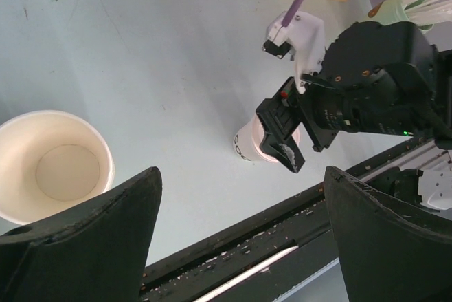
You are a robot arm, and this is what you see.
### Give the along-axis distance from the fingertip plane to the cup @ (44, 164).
9.0 centimeters

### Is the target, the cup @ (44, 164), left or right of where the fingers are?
Left

